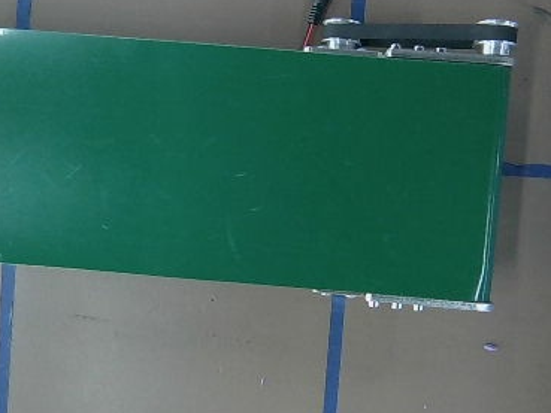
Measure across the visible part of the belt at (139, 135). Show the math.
True span ≈ 14.5 cm
Edge pixels: (132, 271), (144, 41)
Apparent span = sqrt((144 - 132)^2 + (271 - 41)^2) = 230 px
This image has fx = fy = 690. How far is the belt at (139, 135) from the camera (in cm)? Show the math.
Distance = focal length * true span / apparent span = 690 * 14.5 / 230 = 43.5 cm
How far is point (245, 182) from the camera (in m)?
0.433
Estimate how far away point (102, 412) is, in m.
0.518
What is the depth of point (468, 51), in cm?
43.9
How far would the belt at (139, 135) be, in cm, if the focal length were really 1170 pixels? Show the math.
Distance = focal length * true span / apparent span = 1170 * 14.5 / 230 = 73.8 cm
